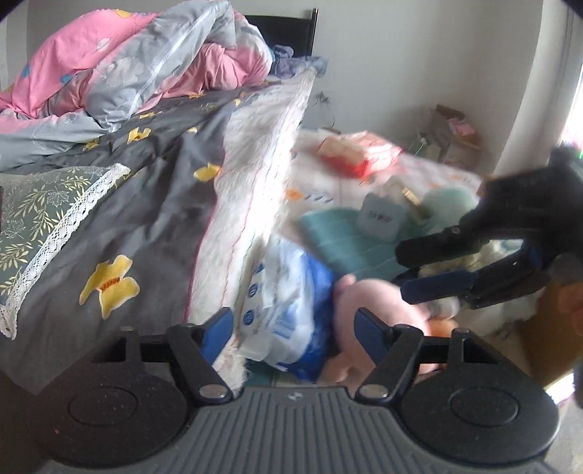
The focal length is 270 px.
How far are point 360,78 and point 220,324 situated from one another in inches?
82.53

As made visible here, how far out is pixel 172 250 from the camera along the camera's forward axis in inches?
9.79

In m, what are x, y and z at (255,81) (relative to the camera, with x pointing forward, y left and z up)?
(0.963, 0.163, 0.689)

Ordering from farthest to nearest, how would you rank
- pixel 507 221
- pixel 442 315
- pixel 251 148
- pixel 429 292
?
pixel 251 148 → pixel 442 315 → pixel 429 292 → pixel 507 221

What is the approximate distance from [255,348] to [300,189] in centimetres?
32.0

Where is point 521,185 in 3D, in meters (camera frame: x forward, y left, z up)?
(0.115, -0.133, 0.037)

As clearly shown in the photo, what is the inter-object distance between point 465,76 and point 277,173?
6.936ft

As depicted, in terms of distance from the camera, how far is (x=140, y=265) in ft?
0.75

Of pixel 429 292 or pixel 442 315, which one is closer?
pixel 429 292

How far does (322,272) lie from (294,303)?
2.51 inches

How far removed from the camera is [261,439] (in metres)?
0.05

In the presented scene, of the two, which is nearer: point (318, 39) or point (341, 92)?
point (318, 39)

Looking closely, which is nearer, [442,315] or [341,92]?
[442,315]

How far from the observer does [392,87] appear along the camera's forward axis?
1.69 meters

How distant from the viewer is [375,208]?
0.37 metres

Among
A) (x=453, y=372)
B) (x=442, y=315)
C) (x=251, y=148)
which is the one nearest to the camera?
(x=453, y=372)

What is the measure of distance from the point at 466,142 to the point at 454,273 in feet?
6.01

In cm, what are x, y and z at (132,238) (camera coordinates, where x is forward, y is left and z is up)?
(25.7, 17.6, 1.1)

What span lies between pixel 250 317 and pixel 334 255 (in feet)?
0.55

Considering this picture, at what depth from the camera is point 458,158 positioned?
1.61m

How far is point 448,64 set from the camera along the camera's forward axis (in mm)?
1459

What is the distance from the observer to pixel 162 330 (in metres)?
0.18

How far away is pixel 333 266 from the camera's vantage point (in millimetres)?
342
